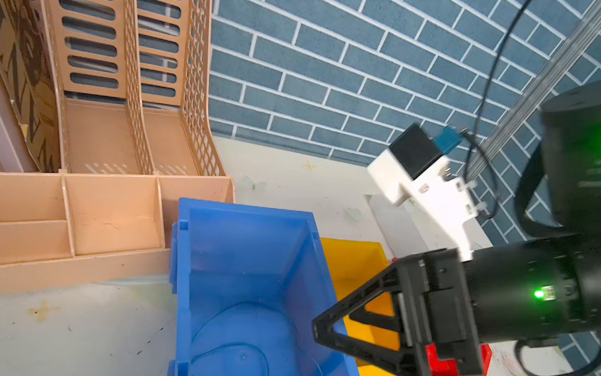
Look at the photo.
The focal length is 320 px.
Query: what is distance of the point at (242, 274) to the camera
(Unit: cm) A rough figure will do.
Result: approximately 42cm
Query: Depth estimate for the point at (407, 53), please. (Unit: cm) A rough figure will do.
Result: approximately 63cm
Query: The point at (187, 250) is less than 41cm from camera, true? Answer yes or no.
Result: yes
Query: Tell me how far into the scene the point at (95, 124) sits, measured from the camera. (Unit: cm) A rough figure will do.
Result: approximately 55cm
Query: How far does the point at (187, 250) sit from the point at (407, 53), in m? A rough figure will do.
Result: approximately 0.53m
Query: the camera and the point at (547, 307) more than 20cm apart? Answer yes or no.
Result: no
